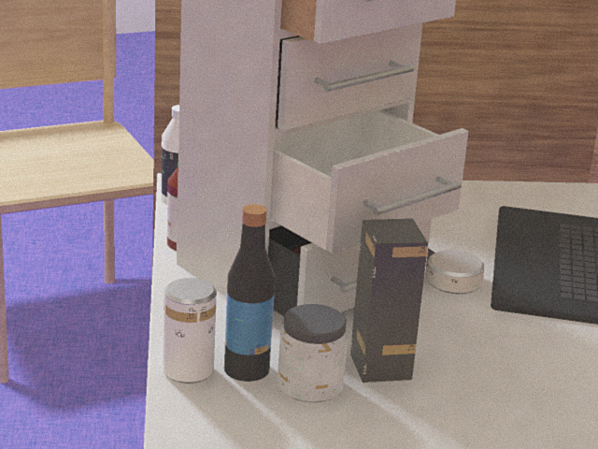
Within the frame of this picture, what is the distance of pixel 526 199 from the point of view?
2.20 meters

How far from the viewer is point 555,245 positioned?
2010mm

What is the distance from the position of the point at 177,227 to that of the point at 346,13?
0.51m

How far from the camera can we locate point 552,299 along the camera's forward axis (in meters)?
1.84

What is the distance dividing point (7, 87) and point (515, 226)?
1.48 meters

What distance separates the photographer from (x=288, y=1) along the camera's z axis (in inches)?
62.33

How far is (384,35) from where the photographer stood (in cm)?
171.2

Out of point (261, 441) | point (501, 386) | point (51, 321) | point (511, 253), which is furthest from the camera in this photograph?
point (51, 321)

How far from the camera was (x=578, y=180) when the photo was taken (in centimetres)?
243.5

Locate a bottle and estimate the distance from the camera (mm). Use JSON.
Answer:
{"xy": [249, 302], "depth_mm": 1568}

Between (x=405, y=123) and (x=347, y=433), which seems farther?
(x=405, y=123)

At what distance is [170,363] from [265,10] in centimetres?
46.3

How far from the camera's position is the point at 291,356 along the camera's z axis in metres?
1.56

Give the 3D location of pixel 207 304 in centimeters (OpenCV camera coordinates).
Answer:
(-11.3, 9.9, 156.3)

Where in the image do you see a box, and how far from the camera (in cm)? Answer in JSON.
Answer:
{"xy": [388, 299], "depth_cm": 158.3}

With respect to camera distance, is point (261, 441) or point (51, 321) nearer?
point (261, 441)

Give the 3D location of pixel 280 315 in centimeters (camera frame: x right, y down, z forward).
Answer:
(-2.6, 12.9, 177.8)

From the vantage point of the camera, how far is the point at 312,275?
5.579ft

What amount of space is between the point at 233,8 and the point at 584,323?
0.68 metres
